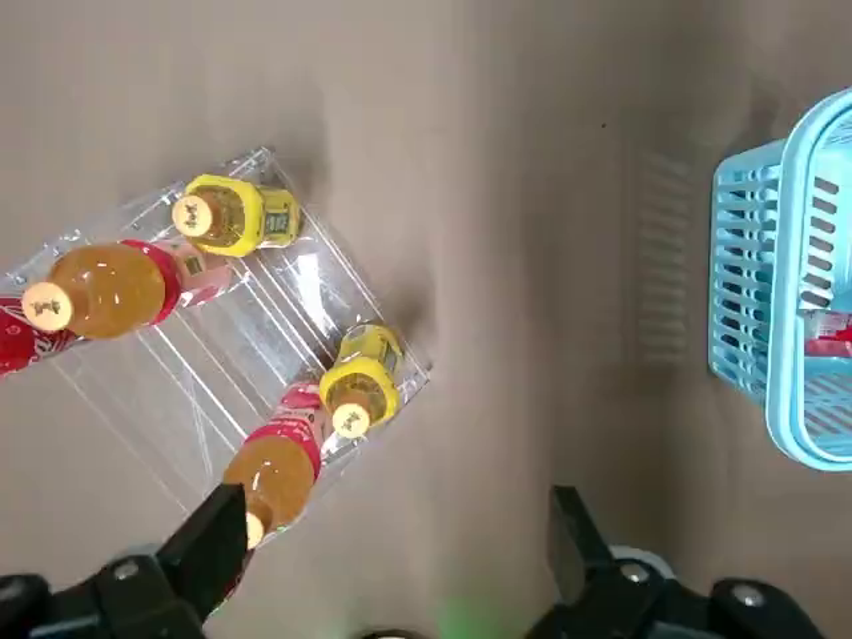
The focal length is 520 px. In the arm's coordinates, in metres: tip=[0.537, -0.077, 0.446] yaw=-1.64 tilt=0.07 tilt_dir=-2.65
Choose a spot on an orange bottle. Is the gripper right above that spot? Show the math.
Orange bottle: pixel (113, 286)
Spot straight below the gripper: (413, 298)
Gap right in the image ≈ -0.191 m
Gap up in the image ≈ 0.045 m
Image right, in the arm's axes = (cos(yaw), sin(yaw)) = (cos(-1.64), sin(-1.64)) = (-0.069, -0.998)
Image up, in the arm's axes = (-sin(yaw), cos(yaw)) = (0.998, -0.069)
Move = gap right × image right + gap up × image up = -0.191 × (-0.069, -0.998) + 0.045 × (0.998, -0.069) = (0.058, 0.188) m
New position = tip + move = (0.537, -0.077) + (0.058, 0.188) = (0.595, 0.111) m
Length of the move = √(0.058² + 0.188²) = 0.197 m
Lined up (within 0.02 m)? 0.197 ≥ 0.02, so no
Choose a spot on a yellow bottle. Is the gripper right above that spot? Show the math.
Yellow bottle: pixel (233, 217)
Spot straight below the gripper: (413, 298)
Gap right in the image ≈ -0.132 m
Gap up in the image ≈ 0.089 m
Image right, in the arm's axes = (cos(yaw), sin(yaw)) = (cos(-1.64), sin(-1.64)) = (-0.069, -0.998)
Image up, in the arm's axes = (-sin(yaw), cos(yaw)) = (0.998, -0.069)
Move = gap right × image right + gap up × image up = -0.132 × (-0.069, -0.998) + 0.089 × (0.998, -0.069) = (0.098, 0.126) m
New position = tip + move = (0.537, -0.077) + (0.098, 0.126) = (0.635, 0.049) m
Length of the move = √(0.098² + 0.126²) = 0.160 m
Lined up (within 0.02 m)? 0.160 ≥ 0.02, so no
